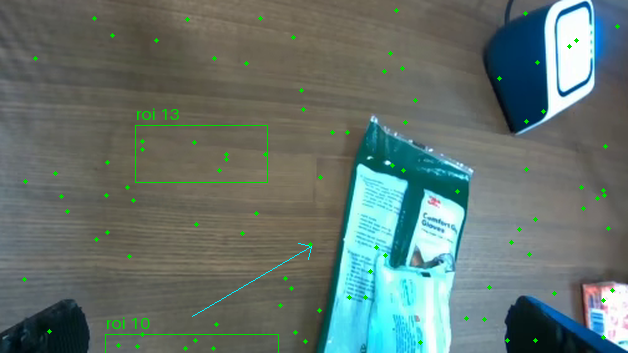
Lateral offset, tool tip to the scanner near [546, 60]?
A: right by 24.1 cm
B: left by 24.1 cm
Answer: A
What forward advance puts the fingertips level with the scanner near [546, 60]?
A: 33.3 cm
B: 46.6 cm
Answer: A
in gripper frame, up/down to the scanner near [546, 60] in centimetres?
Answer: up by 0.4 cm
